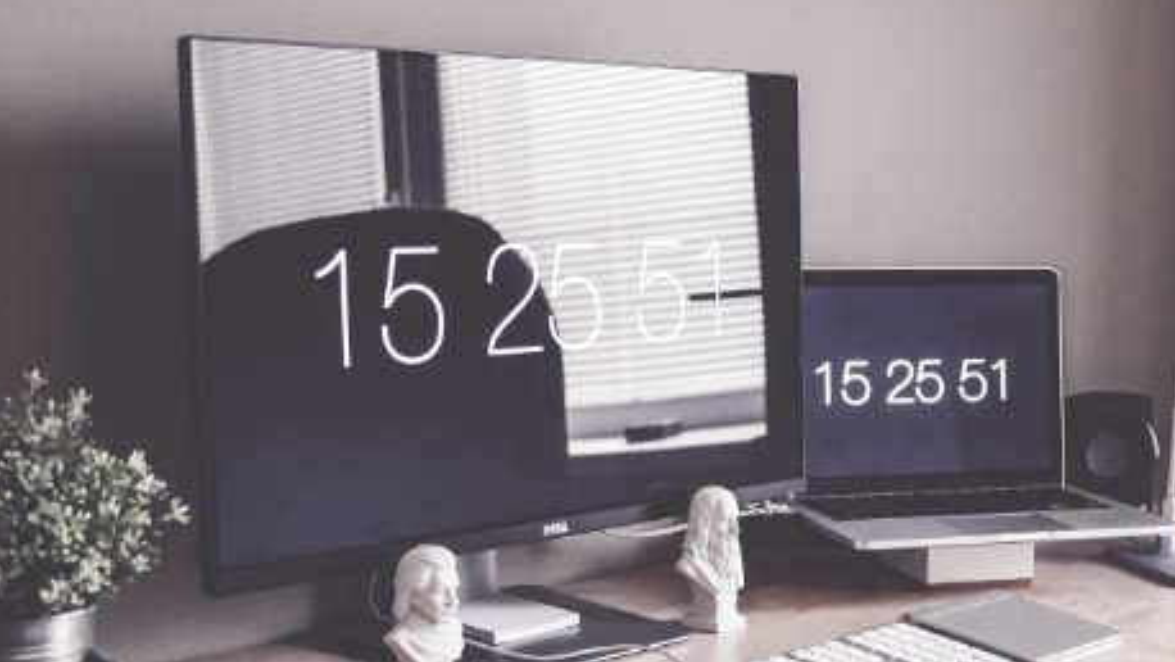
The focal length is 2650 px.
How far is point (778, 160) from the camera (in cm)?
208.7
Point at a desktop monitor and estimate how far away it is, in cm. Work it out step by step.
Position in the image: (478, 298)
Opposite edges: (196, 329), (796, 263)
Span in the image = √((796 − 196)² + (329 − 263)²) = 604 px
Physical span ≈ 43.0 cm
Depth = focal length × physical span ÷ span in the image = 2650 × 43.0 ÷ 604 = 188.7 cm
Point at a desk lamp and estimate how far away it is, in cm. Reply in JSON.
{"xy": [1168, 545], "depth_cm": 225.5}
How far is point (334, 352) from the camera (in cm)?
180.2
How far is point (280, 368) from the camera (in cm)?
177.2
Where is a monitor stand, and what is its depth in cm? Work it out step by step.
Position in the image: (524, 629)
Opposite edges: (334, 635), (688, 632)
Span in the image = √((688 − 334)² + (635 − 632)²) = 354 px
Physical span ≈ 26.0 cm
Depth = focal length × physical span ÷ span in the image = 2650 × 26.0 ÷ 354 = 194.6 cm
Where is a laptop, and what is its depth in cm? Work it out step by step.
Position in the image: (945, 411)
Opposite edges: (806, 278), (1150, 534)
Span in the image = √((1150 − 806)² + (534 − 278)²) = 429 px
Physical span ≈ 36.8 cm
Depth = focal length × physical span ÷ span in the image = 2650 × 36.8 ÷ 429 = 227.3 cm
